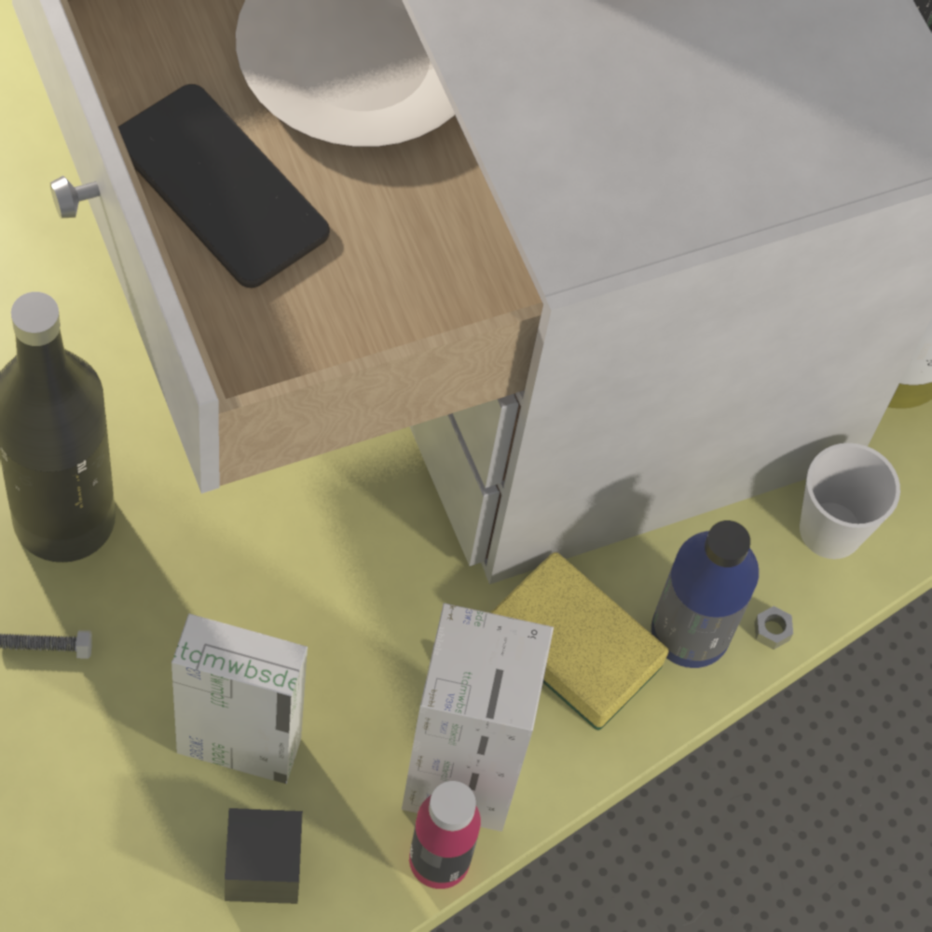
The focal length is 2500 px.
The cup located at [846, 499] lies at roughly 1.89 meters from the camera.
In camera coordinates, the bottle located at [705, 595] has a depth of 1.73 meters.
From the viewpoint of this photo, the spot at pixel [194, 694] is 1.66 meters away.
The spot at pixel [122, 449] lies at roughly 1.88 meters from the camera.
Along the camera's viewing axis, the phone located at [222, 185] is 1.65 meters out.
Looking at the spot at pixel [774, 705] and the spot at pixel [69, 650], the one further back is the spot at pixel [774, 705].
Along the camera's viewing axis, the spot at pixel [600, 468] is 1.74 meters out.
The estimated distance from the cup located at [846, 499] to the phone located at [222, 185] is 0.55 meters.
